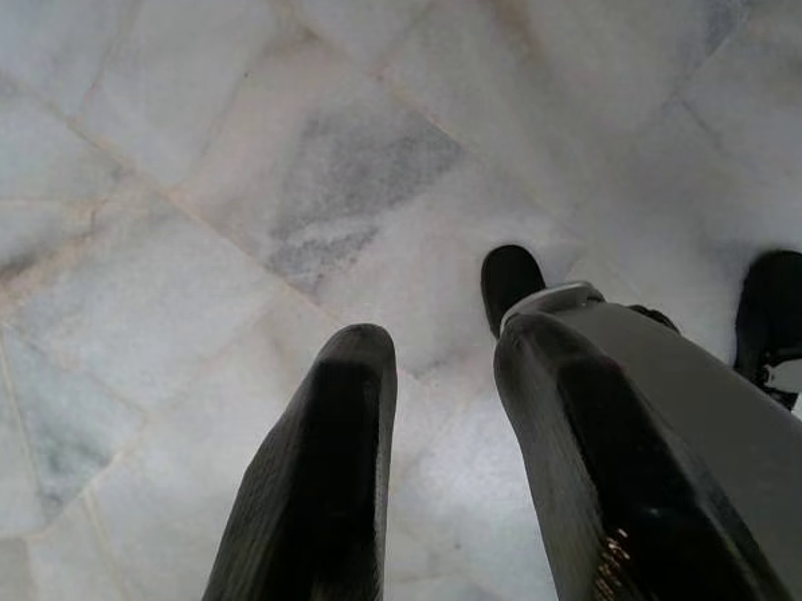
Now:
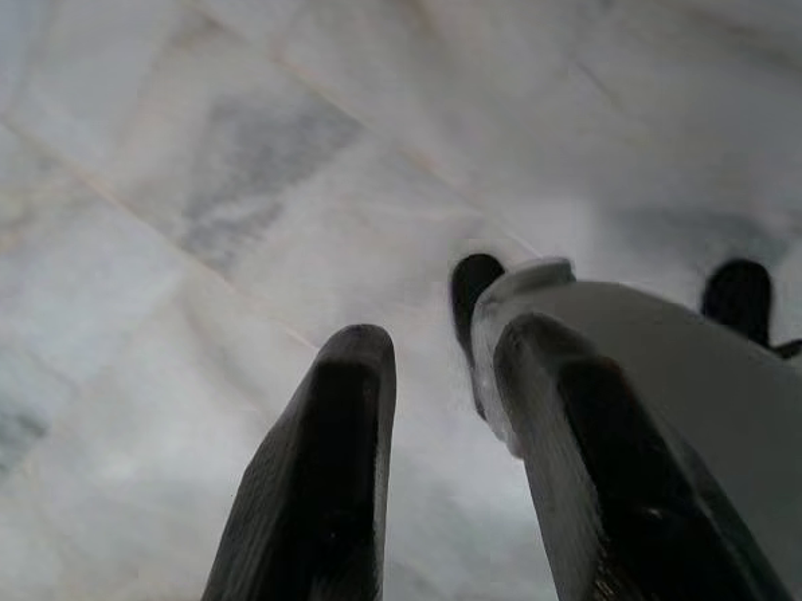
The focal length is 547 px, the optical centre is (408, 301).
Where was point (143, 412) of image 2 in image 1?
[219, 440]
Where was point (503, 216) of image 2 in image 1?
[603, 246]
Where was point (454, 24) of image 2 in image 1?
[563, 53]
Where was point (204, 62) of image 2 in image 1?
[300, 75]
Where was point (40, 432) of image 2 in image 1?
[103, 461]
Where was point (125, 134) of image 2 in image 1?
[209, 147]
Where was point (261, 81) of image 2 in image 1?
[360, 99]
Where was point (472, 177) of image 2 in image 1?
[574, 207]
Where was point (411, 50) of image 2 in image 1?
[519, 76]
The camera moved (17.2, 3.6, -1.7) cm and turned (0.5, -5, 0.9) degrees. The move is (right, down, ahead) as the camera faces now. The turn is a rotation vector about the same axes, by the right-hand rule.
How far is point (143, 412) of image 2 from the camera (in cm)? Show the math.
Match in image 1: (219, 440)
Lens distortion: small
Corrected for the turn = (219, 440) rotated by (-0.5, 5, -0.9) degrees = (273, 444)
Shift in x = 273 - 143 = 130 px
Pixels from centre = 273 - 408 = -135 px
Depth = (focal length · move right - pixels from centre · move ahead) / shift = (547 · 17.2 - (-135) · (-1.7)) / 130 = (9408.4 - 229.5) / 130 = 9178.9 / 130 = 70.6 cm
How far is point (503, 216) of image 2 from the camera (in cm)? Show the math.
Match in image 1: (603, 246)
Lens distortion: small
Corrected for the turn = (603, 246) rotated by (-0.5, 5, -0.9) degrees = (658, 245)
Shift in x = 658 - 503 = 155 px
Pixels from centre = 658 - 408 = 250 px
Depth = (focal length · move right - pixels from centre · move ahead) / shift = (547 · 17.2 - 250 · (-1.7)) / 155 = (9408.4 - (-425)) / 155 = 9833.4 / 155 = 63.4 cm
